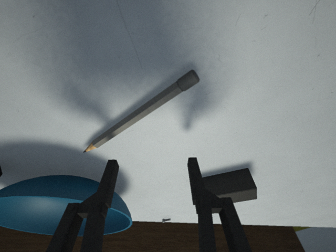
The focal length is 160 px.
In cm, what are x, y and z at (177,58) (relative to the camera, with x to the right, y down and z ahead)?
(0.6, -4.3, 10.1)

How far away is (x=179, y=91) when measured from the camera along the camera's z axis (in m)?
0.108

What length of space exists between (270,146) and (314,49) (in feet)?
0.341

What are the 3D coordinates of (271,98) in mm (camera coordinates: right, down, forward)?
(83, -22, 126)

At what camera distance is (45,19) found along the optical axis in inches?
3.30

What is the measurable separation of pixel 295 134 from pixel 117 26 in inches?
7.23

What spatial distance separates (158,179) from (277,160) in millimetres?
153

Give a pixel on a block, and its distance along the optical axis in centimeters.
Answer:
(232, 185), 19.6 centimeters

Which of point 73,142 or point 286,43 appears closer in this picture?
point 286,43

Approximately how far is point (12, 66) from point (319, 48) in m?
0.196

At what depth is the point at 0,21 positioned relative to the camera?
0.275 ft

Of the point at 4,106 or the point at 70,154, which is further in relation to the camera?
the point at 70,154

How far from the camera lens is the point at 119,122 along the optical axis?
0.433ft

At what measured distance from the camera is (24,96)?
117mm

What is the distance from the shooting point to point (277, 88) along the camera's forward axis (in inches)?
4.69

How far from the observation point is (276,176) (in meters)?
0.224

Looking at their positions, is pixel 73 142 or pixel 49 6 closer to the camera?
pixel 49 6

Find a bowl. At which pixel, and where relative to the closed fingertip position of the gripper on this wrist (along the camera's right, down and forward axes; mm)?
(52,208), offset (-168, 99, 108)

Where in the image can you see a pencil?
(147,108)

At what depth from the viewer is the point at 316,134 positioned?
160 millimetres
